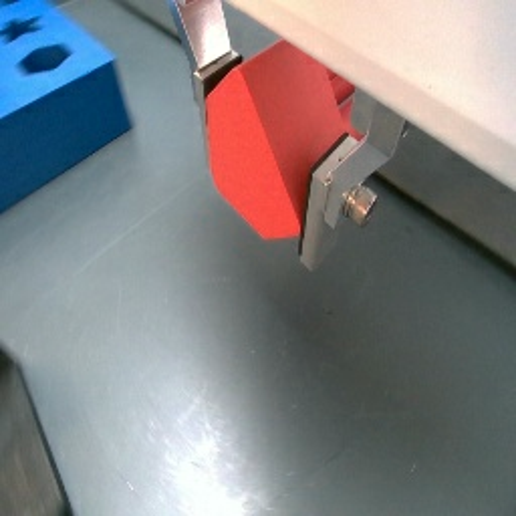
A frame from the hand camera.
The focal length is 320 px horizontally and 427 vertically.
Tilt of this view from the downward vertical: 39 degrees
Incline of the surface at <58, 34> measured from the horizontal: 0 degrees
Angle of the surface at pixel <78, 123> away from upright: 1 degree
